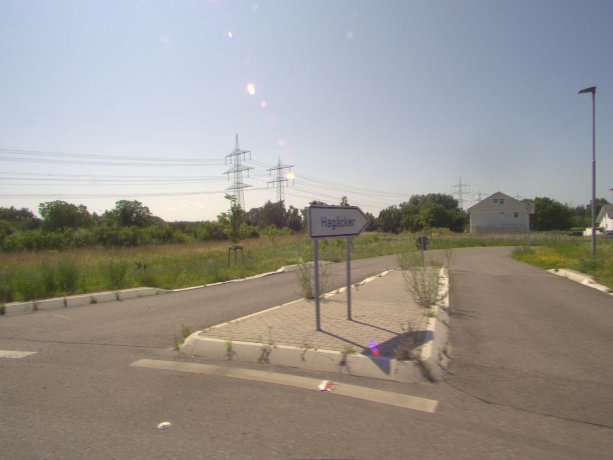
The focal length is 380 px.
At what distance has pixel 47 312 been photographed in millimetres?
7556

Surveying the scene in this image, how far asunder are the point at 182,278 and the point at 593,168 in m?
15.2

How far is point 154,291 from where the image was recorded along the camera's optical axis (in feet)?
32.1

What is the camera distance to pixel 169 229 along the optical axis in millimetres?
58420

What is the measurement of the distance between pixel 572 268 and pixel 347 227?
1226 centimetres

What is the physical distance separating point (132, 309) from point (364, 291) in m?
5.19

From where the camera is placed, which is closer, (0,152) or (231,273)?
(0,152)

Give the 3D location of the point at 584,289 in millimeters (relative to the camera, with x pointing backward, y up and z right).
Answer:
(-9650, -1513, 7426)

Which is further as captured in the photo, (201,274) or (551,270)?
(551,270)

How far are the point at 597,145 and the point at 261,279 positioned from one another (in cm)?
1333

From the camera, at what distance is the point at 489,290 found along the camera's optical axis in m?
9.56

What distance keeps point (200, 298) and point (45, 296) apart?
332cm

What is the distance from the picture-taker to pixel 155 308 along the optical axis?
773 centimetres

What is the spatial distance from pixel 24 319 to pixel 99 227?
1876 inches

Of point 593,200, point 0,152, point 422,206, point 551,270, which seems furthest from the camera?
point 422,206

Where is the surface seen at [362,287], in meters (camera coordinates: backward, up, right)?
(-10.06, -1.49, 1.51)

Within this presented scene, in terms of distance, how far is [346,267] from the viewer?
640 inches

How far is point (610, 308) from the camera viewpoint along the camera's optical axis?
718cm

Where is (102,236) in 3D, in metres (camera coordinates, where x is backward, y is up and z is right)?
(-48.48, -0.81, -25.41)

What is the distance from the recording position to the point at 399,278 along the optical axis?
460 inches

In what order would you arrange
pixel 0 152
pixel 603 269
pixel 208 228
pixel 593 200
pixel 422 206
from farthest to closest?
pixel 208 228, pixel 422 206, pixel 593 200, pixel 603 269, pixel 0 152

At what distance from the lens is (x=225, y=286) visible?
1077 cm

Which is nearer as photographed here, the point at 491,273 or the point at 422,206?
the point at 491,273
